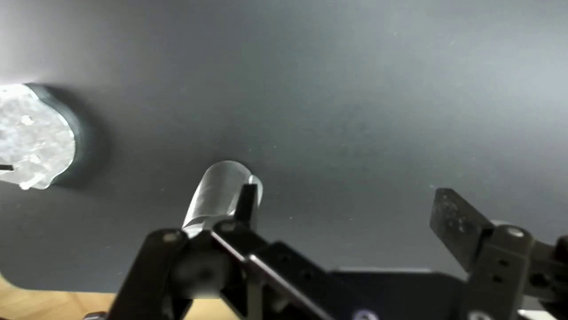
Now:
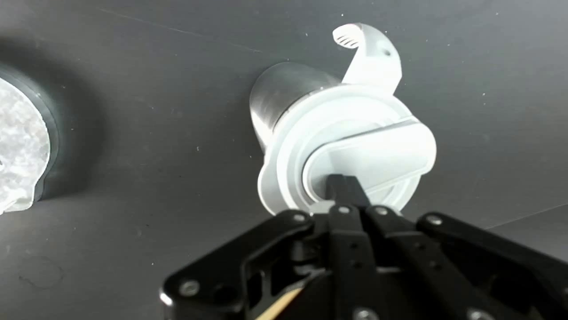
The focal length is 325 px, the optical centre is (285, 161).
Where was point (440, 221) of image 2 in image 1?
on the gripper
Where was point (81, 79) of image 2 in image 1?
[107, 128]
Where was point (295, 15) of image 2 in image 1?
[247, 138]
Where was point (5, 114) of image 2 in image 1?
[53, 134]
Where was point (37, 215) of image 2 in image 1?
[44, 193]
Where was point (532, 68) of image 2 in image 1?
[384, 215]
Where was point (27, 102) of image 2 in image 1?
[69, 132]
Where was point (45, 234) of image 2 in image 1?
[45, 205]
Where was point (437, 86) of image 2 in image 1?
[322, 204]
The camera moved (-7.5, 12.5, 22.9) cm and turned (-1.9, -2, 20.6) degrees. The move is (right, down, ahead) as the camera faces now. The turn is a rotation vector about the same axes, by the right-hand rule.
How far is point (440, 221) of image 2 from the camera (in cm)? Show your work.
Match in image 1: it moves with the camera, so can't triangulate
Depth by eye ~ 11.9 cm
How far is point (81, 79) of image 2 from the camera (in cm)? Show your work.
Match in image 1: (107, 128)
Lens distortion: small
Without the rotation = (107, 128) rotated by (1.9, 2, -20.6) degrees = (119, 180)
Shift in y = 180 - 79 = 101 px
Pixels from centre = 180 - 161 = 19 px
Depth = (focal length * move down - pixels from centre * move ahead) / shift = (325 * 12.5 - 19 * 22.9) / 101 = (4062.5 - 435.1) / 101 = 3627.4 / 101 = 35.9 cm
